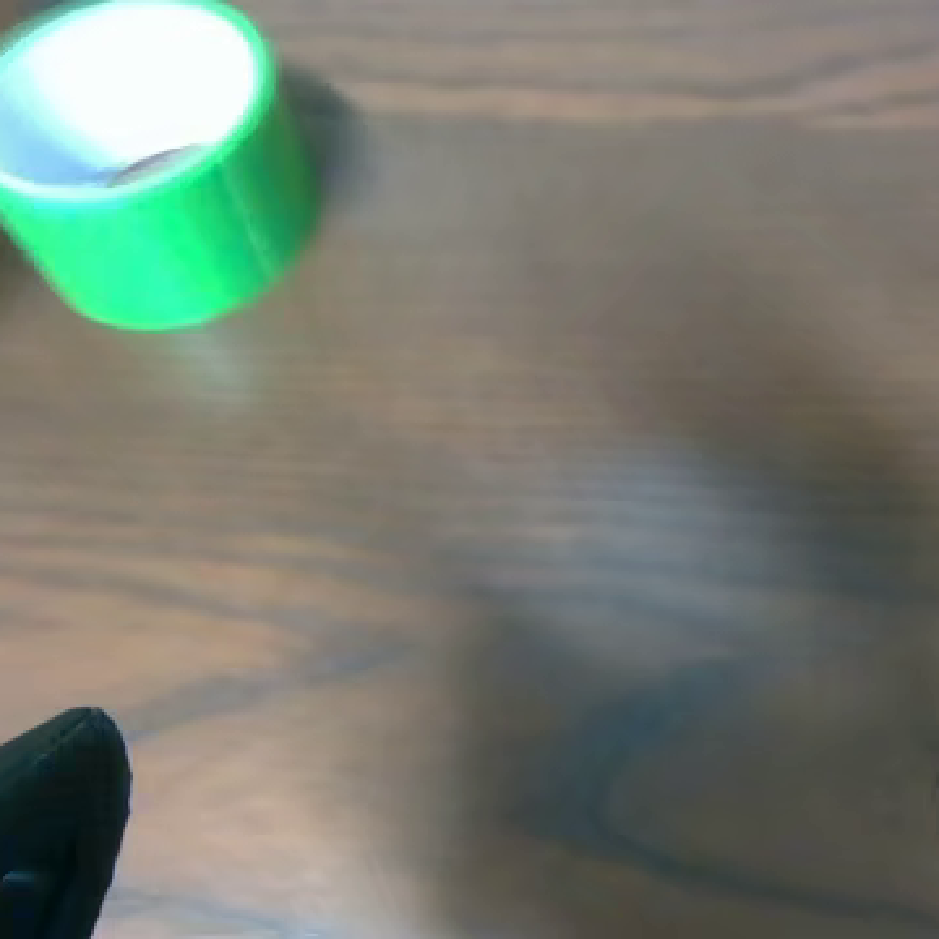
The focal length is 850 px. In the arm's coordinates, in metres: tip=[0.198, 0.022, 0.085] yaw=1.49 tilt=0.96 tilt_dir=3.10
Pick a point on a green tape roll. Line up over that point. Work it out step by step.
Green tape roll: pixel (113, 126)
Going straight down, the gripper lands at: (555, 861)
Error right in the image ~ -0.139 m
Error up in the image ~ 0.213 m
Image right, in the arm's axes = (cos(yaw), sin(yaw)) = (cos(1.49), sin(1.49)) = (0.081, 0.997)
Image up, in the arm's axes = (-sin(yaw), cos(yaw)) = (-0.997, 0.081)
Move = error right * image right + error up * image up = -0.139 * (0.081, 0.997) + 0.213 * (-0.997, 0.081) = (-0.224, -0.121) m
Target = tip + move = (0.198, 0.022) + (-0.224, -0.121) = (-0.026, -0.099) m
Distance to move = sqrt((-0.224)**2 + (-0.121)**2) = 0.255 m
Lined up to begin with (within 0.02 m)? 0.255 >= 0.02, so no
